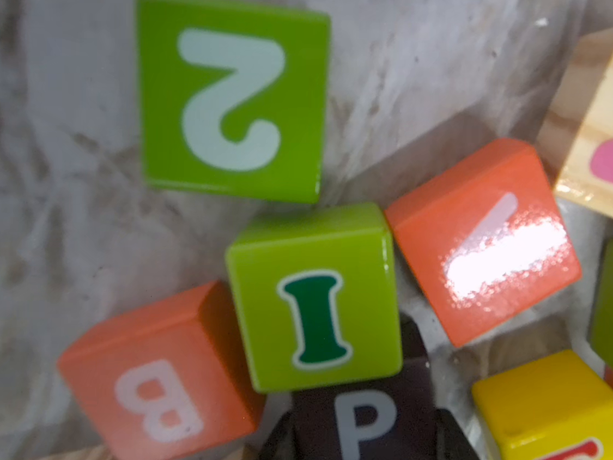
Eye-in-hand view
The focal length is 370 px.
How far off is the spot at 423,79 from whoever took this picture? about 2.8 inches
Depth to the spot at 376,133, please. about 3.0 inches
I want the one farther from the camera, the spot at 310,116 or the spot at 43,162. the spot at 43,162
